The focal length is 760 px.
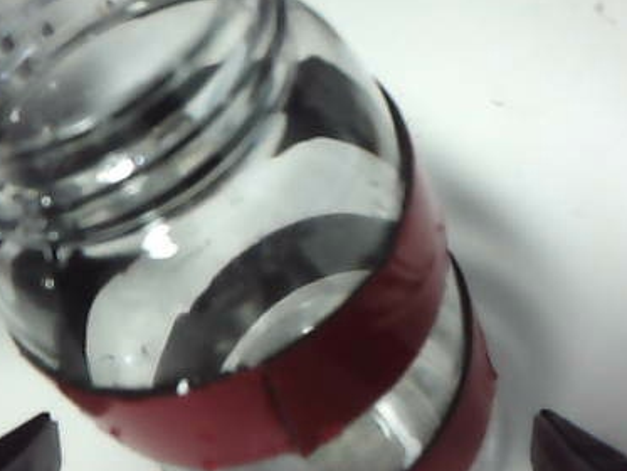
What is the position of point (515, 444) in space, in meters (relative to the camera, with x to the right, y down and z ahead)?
(0.048, 0.050, 0.187)

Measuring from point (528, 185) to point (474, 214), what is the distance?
0.018 metres

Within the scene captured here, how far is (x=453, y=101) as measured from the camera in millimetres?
253

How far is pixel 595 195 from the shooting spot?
0.716ft

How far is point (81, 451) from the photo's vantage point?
0.737ft

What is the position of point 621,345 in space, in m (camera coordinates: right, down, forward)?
(0.076, 0.027, 0.193)

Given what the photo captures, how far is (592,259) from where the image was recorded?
208 mm

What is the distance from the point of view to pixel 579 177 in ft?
0.731

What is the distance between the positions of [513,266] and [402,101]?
0.075m

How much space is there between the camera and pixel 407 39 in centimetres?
27.5

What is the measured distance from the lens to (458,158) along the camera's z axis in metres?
0.240

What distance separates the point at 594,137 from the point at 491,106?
1.32 inches

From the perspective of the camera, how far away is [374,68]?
27.2cm

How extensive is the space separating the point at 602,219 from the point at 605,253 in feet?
0.035

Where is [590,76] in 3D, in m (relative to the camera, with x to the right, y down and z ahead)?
(0.086, -0.049, 0.241)

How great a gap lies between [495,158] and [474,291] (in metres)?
0.046

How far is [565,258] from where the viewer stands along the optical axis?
0.690 feet
